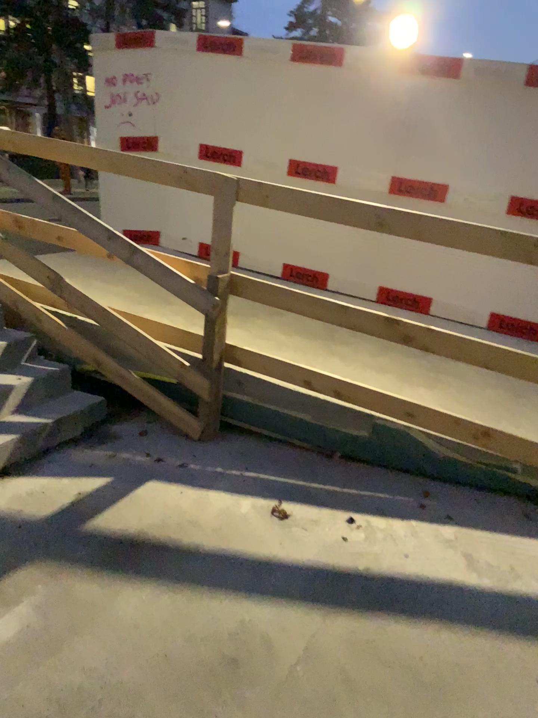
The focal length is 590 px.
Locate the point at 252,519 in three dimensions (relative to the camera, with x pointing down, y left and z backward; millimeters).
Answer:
(781, 73, -2762)

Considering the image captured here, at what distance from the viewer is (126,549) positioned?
2.52 metres

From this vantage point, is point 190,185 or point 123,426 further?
point 123,426

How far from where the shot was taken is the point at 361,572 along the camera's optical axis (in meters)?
2.38

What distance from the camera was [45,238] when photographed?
4133mm

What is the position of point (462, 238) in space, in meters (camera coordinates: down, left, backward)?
(-0.53, -0.91, -2.77)

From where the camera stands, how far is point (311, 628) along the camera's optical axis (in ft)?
6.80

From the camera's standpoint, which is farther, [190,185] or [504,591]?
[190,185]

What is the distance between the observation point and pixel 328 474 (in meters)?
3.14

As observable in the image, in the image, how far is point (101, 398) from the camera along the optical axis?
396cm

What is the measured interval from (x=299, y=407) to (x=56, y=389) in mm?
1572

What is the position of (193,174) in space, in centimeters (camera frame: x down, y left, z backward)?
(-98, 41, -327)

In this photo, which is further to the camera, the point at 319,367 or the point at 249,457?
the point at 319,367

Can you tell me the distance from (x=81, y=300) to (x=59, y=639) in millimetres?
2207

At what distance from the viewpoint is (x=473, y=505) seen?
9.43 feet

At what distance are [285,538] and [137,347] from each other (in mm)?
1556

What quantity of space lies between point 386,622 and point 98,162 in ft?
9.38

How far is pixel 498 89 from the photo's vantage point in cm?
470

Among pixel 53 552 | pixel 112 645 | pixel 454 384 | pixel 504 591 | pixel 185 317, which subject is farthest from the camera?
pixel 185 317

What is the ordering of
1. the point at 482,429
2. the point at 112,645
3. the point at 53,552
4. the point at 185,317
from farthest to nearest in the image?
the point at 185,317, the point at 482,429, the point at 53,552, the point at 112,645

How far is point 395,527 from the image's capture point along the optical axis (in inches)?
106

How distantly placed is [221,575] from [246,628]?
1.03 feet

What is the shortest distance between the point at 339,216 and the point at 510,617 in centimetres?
193
